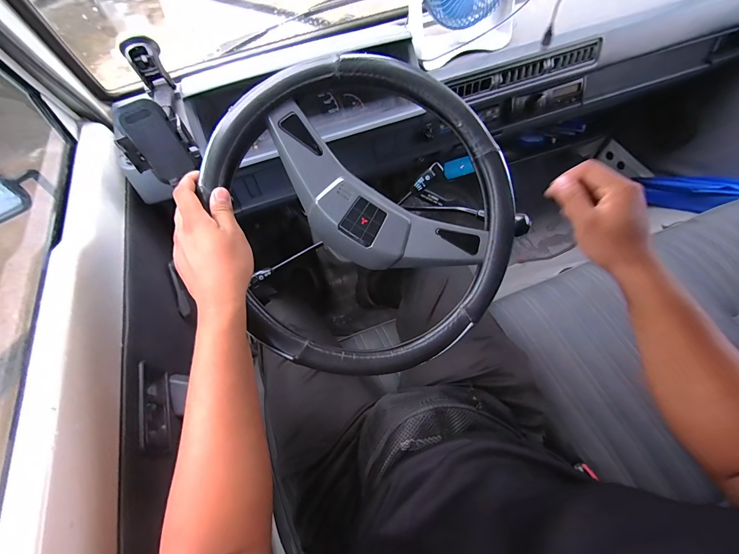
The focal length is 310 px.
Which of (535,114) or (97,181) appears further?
(535,114)

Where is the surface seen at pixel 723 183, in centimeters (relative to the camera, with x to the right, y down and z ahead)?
(94.7, -25.2, 83.7)

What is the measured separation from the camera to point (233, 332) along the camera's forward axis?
31.1cm

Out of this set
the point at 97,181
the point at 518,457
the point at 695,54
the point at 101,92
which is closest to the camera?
the point at 518,457

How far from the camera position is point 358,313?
3.510 feet

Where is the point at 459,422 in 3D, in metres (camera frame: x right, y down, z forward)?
(0.116, 0.188, 0.404)

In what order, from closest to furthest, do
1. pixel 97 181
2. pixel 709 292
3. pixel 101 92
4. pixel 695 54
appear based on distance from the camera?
1. pixel 97 181
2. pixel 101 92
3. pixel 709 292
4. pixel 695 54

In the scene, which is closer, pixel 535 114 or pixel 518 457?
pixel 518 457

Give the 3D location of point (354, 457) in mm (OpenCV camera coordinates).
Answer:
(-22, 259, 449)

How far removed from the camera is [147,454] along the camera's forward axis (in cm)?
36.2

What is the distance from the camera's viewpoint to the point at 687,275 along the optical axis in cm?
69.4

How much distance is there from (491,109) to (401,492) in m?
0.706

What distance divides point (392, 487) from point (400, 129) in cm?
56.9

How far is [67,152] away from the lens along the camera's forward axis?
0.470 metres

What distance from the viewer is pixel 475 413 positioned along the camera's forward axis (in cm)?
41.1

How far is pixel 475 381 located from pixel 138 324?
1.623 feet

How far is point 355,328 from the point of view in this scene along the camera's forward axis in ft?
3.445

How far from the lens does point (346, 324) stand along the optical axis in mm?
1054

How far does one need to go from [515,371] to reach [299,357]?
337 mm

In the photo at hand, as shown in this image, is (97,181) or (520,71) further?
(520,71)

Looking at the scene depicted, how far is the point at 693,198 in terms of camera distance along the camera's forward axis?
893mm

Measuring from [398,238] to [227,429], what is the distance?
290 mm

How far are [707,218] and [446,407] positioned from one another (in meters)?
0.869
